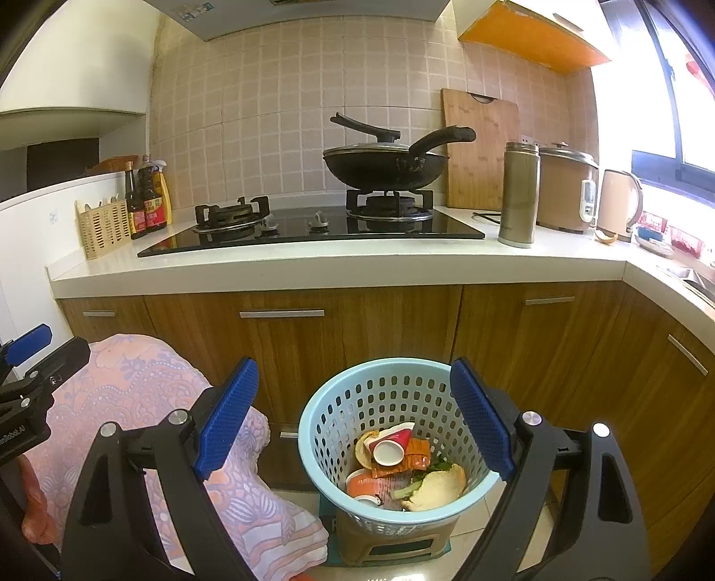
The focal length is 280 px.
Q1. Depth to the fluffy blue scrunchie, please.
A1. I can't find the fluffy blue scrunchie in this picture.

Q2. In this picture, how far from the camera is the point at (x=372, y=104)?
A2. 30.9 in

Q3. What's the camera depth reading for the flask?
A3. 15.7 in

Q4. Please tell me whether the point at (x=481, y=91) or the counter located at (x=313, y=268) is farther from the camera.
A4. the point at (x=481, y=91)

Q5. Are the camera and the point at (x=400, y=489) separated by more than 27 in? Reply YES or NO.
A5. NO

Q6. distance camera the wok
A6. 20.8 in

